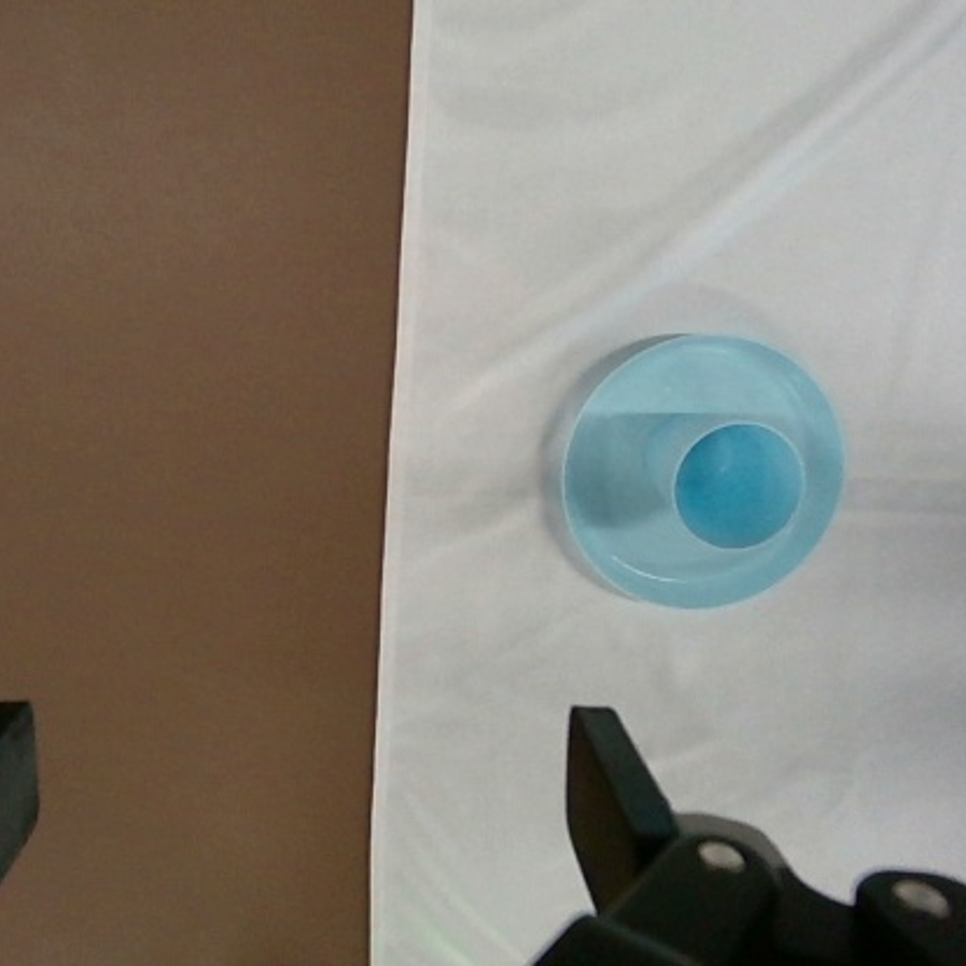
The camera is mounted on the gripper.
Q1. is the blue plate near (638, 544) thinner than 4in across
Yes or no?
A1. no

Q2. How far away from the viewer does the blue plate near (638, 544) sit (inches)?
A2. 23.8

